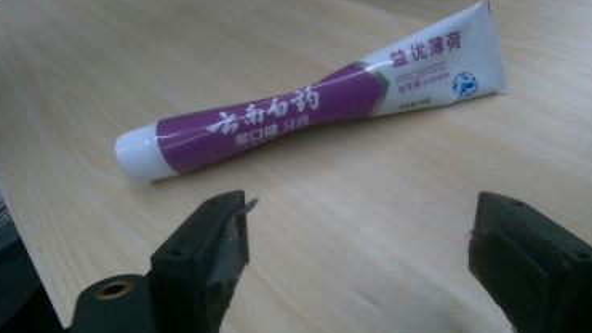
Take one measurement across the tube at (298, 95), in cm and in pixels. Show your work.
True size ≈ 19.4 cm
Edges: (116, 142), (496, 45)
Size in the image = √((496 - 116)² + (142 - 45)²) = 392 px
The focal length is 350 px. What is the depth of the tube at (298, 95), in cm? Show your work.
Depth = focal length · true size / size in the image = 350 · 19.4 / 392 = 17.3 cm
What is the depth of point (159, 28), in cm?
29.1
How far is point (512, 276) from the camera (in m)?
0.079
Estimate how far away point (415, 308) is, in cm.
13.2
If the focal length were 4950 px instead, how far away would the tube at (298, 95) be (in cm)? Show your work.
Depth = focal length · true size / size in the image = 4950 · 19.4 / 392 = 245.0 cm
